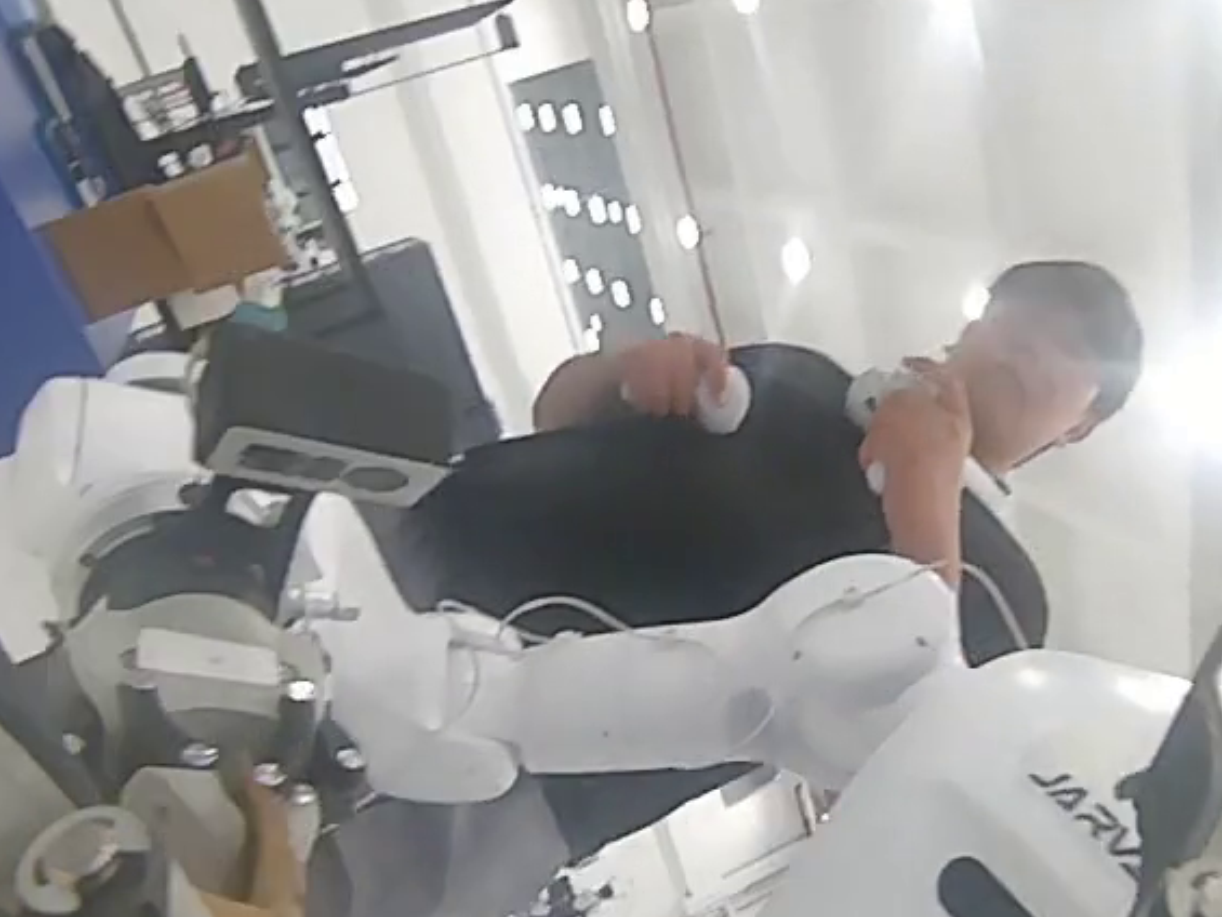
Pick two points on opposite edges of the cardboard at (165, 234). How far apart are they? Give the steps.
Real size ≈ 8.5 cm
Opposite edges: (149, 186), (185, 293)
Size in pixels = √((185 - 149)² + (293 - 186)²) = 113 px
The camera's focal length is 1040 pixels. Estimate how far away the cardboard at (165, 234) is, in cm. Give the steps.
Depth = focal length · real size / size in pixels = 1040 · 8.5 / 113 = 78.2 cm
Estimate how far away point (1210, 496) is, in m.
5.403
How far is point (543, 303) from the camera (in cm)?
713.0
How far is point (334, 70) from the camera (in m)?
3.060
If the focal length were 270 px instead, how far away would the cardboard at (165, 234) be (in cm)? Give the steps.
Depth = focal length · real size / size in pixels = 270 · 8.5 / 113 = 20.3 cm
